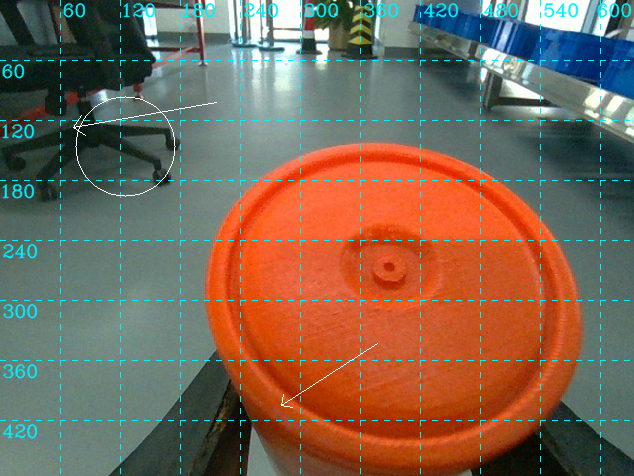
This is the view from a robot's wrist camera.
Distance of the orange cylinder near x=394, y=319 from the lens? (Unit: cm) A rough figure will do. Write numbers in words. six centimetres
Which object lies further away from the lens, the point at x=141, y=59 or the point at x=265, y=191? the point at x=141, y=59
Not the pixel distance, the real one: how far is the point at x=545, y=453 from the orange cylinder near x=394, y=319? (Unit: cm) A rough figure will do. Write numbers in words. three centimetres
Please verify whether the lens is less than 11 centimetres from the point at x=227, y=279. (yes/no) yes
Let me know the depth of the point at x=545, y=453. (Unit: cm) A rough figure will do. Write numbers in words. six centimetres
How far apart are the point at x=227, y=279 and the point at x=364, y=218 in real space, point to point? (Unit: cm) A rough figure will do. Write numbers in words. two centimetres
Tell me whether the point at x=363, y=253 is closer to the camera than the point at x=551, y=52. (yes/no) yes
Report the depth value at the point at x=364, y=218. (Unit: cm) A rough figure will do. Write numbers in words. six centimetres
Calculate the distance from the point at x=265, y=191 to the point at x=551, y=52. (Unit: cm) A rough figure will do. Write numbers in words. two hundred two centimetres
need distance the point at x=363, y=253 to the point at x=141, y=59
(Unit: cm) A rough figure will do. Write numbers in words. one hundred sixty-three centimetres
